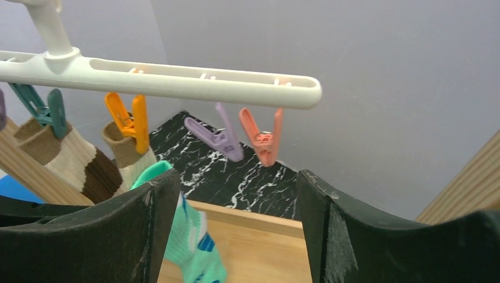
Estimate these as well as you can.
Prompt: Quick one: is the gripper right or left of the teal clip at <49, 115> in the frame?
Response: right

Prompt: Which direction, right or left, would a robot push the orange clip at <132, 126> to get it to the teal clip at <49, 115>?
Response: left

Prompt: are your jaws right of the beige sock at <77, 162>?
Response: yes

Prompt: Considering only the vertical axis of the image, is the teal clip at <49, 115> down or up from the beige sock at <77, 162>?
Response: up

